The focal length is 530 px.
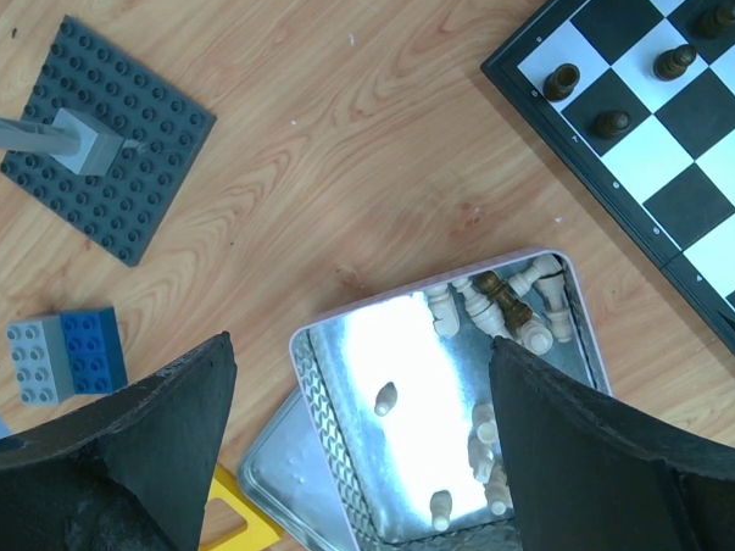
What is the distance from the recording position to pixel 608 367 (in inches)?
13.45

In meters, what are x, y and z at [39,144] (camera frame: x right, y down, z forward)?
(-0.198, -0.079, 0.317)

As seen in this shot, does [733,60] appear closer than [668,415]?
Yes

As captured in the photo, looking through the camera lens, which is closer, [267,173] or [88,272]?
[267,173]

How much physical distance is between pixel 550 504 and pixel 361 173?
27.8 cm

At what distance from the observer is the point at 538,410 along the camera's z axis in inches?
4.28

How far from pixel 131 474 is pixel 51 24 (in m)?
0.409

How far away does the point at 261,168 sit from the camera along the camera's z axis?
36.5cm

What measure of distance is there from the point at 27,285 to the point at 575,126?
0.418 m

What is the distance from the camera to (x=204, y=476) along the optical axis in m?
0.120

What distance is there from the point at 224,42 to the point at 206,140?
66 mm

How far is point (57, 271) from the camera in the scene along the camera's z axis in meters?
0.409

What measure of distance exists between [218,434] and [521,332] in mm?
222

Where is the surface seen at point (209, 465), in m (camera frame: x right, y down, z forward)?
(-0.037, 0.045, 0.123)

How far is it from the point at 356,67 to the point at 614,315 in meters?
0.230

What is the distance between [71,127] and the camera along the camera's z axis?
0.344 m

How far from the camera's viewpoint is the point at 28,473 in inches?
2.25

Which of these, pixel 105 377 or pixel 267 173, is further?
pixel 105 377

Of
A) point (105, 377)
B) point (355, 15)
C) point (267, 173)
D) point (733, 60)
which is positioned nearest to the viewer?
point (733, 60)

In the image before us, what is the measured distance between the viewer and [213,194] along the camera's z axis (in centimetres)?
37.5

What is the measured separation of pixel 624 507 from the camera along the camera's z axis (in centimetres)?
7.4

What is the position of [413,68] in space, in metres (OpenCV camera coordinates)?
(0.029, -0.131, 0.335)

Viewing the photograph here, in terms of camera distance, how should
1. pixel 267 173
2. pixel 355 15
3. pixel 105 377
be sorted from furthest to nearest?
pixel 105 377 → pixel 267 173 → pixel 355 15
